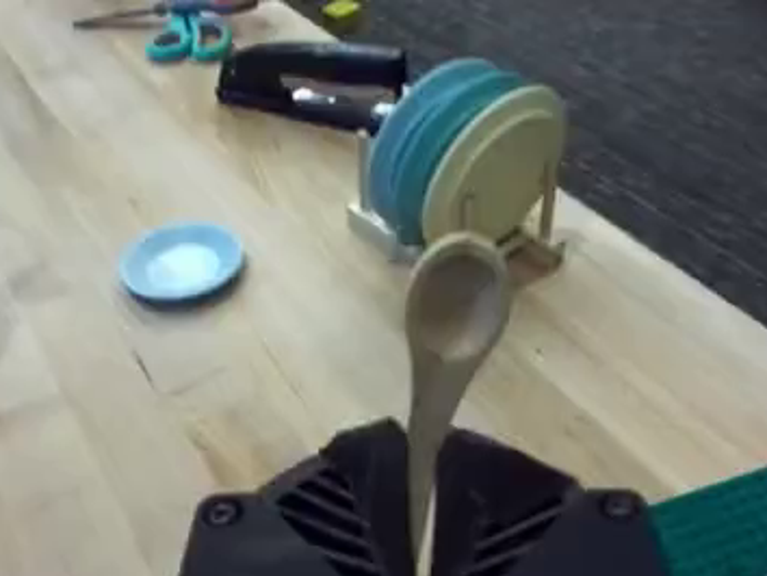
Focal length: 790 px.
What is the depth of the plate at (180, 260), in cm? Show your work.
True size ≈ 7.7 cm
Edge pixels: (119, 271), (241, 254)
Size in pixels = sqrt((241 - 119)^2 + (271 - 254)^2) = 123 px
Distance = focal length * true size / size in pixels = 790 * 7.7 / 123 = 49.5 cm
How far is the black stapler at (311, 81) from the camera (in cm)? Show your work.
True size ≈ 5.8 cm
Edge pixels: (307, 119), (317, 44)
Size in pixels = sqrt((317 - 307)^2 + (119 - 44)^2) = 76 px
Distance = focal length * true size / size in pixels = 790 * 5.8 / 76 = 60.3 cm
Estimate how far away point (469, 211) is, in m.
0.447
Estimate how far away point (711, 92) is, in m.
2.482
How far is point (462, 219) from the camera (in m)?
0.451
